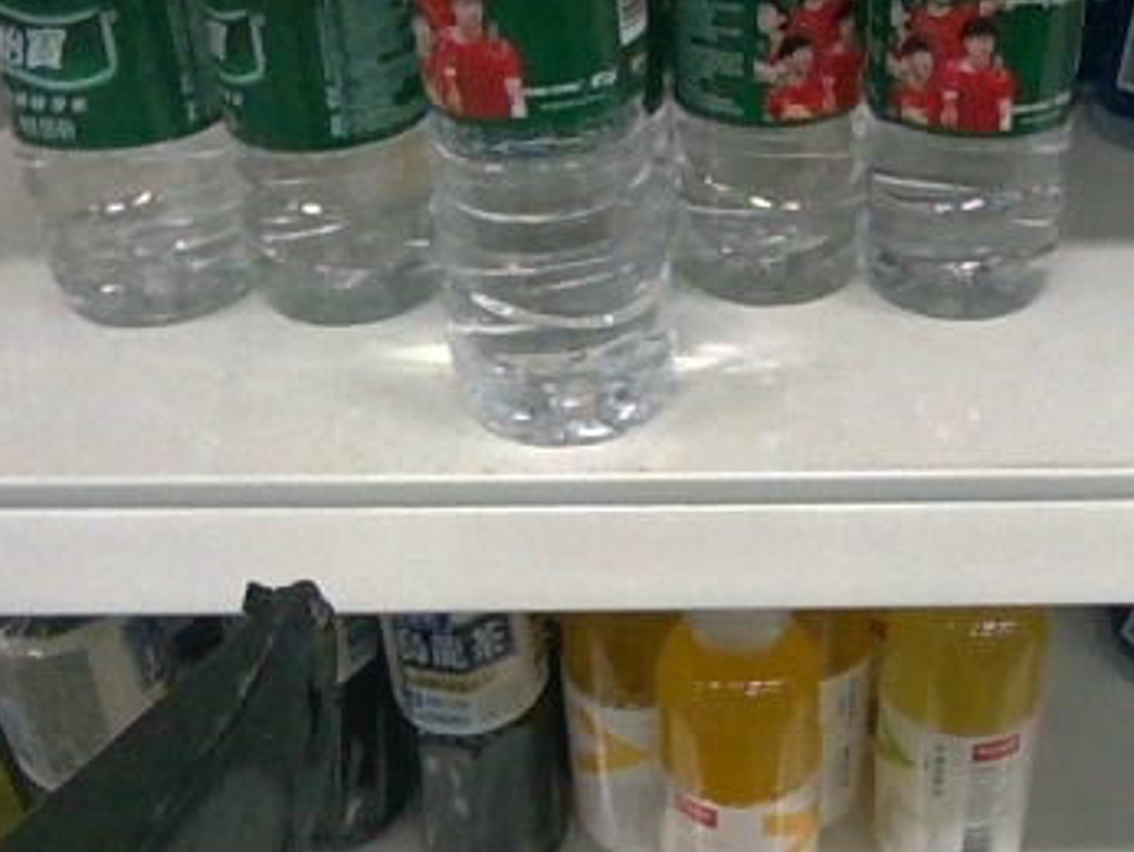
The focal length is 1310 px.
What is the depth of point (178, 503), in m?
0.35
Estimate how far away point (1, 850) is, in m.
0.07
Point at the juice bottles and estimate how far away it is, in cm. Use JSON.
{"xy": [742, 781], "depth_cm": 48.8}
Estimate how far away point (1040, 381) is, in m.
0.39
